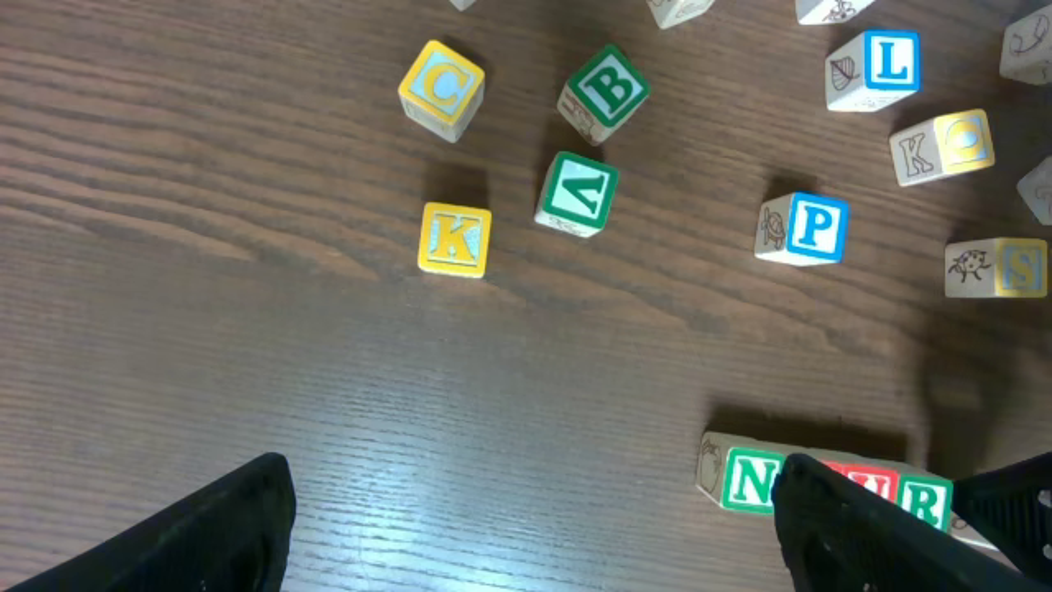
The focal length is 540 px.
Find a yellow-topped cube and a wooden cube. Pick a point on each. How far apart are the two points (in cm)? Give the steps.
Yellow-topped cube: pixel (454, 229), depth ≈ 23.9 cm
Wooden cube: pixel (875, 66), depth ≈ 26.3 cm
Gap across the image ≈ 22.2 cm
Depth gap = 26.3 - 23.9 = 2.4 cm
Total distance = √(gap across the image² + depth gap²) = √(22.2² + 2.4²) = 22.3 cm
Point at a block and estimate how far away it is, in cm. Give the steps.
Location: (444, 84)
Opposite edges: (422, 124), (463, 58)
Span in pixels = √((463 - 422)² + (124 - 58)²) = 78 px
True span ≈ 3.5 cm
Depth = focal length · true span / span in pixels = 540 · 3.5 / 78 = 24.2 cm
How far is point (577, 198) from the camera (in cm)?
24.6
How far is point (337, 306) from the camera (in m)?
0.26
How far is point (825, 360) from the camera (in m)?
0.29
